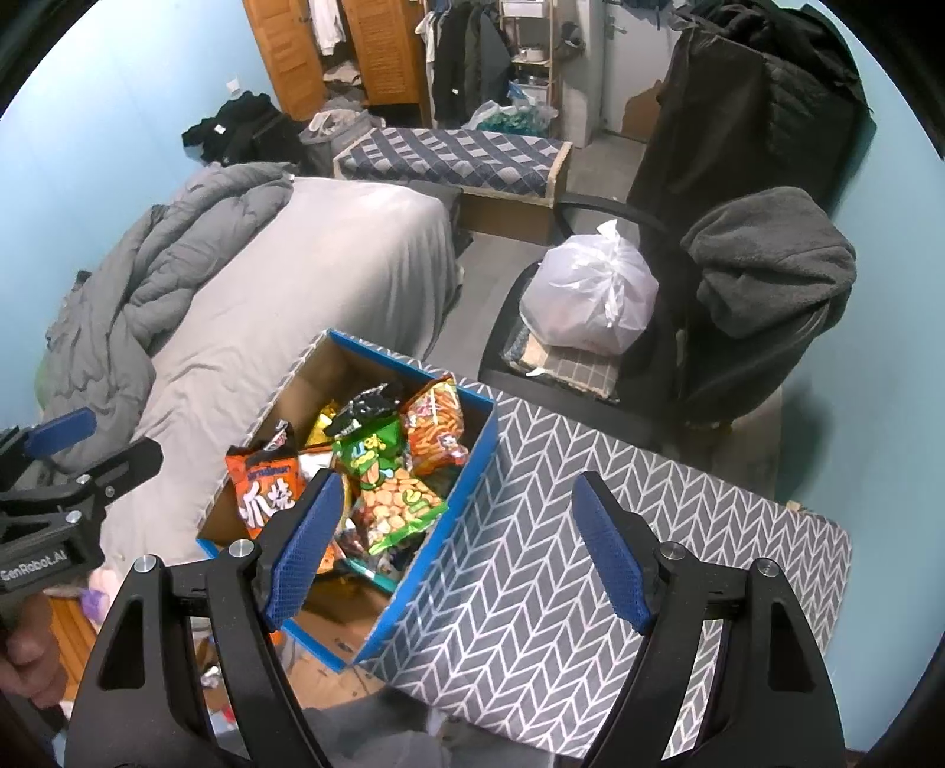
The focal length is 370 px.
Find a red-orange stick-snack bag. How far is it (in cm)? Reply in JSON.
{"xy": [434, 425], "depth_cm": 32.6}
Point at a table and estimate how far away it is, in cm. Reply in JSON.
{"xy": [531, 542], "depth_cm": 37.7}
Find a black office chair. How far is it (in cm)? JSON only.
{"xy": [730, 379], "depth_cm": 38.1}
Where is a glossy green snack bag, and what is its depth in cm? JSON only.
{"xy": [384, 473], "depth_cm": 31.5}
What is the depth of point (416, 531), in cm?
29.5
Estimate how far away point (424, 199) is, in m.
1.161
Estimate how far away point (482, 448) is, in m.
0.355
